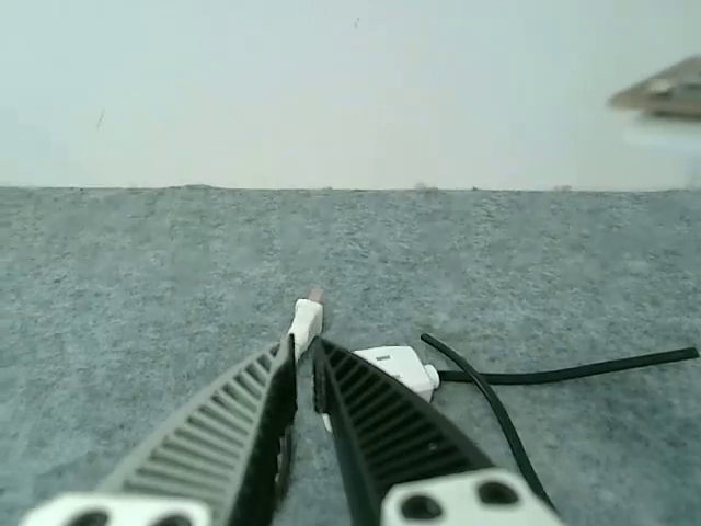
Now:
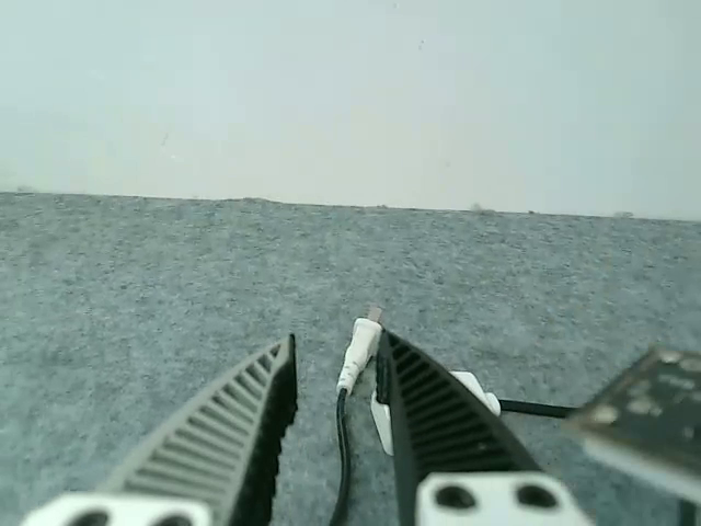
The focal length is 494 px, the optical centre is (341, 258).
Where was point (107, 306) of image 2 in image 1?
[40, 301]
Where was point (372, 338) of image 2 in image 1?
[314, 318]
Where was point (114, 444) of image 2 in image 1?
[46, 441]
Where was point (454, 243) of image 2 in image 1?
[398, 222]
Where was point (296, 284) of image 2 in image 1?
[239, 269]
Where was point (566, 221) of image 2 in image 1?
[508, 197]
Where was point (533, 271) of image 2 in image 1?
[475, 246]
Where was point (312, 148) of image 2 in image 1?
[255, 131]
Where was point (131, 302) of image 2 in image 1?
[66, 296]
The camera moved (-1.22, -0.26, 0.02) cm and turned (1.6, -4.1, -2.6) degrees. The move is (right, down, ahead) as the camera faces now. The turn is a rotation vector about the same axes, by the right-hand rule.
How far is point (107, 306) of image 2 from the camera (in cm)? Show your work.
Match in image 1: (40, 301)
Lens distortion: small
With the camera's turn undone = (40, 301) rotated by (-1.6, 4.1, 2.6) degrees = (84, 301)
Parallax in x = 84 − 107 = -23 px
Pixels from centre = 84 − 341 = -257 px
Depth = (focal length × move right − pixels from centre × move ahead) / parallax = (494 × (-1.22) − (-257) × 0.02) / (-23) = (-602.68 − (-5.14)) / (-23) = -597.54 / (-23) = 26.0 cm
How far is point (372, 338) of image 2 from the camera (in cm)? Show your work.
Match in image 1: (314, 318)
Lens distortion: small
With the camera's turn undone = (314, 318) rotated by (-1.6, 4.1, 2.6) degrees = (346, 331)
Parallax in x = 346 − 372 = -26 px
Pixels from centre = 346 − 341 = 5 px
Depth = (focal length × move right − pixels from centre × move ahead) / parallax = (494 × (-1.22) − 5 × 0.02) / (-26) = (-602.68 − 0.1) / (-26) = -602.78 / (-26) = 23.2 cm
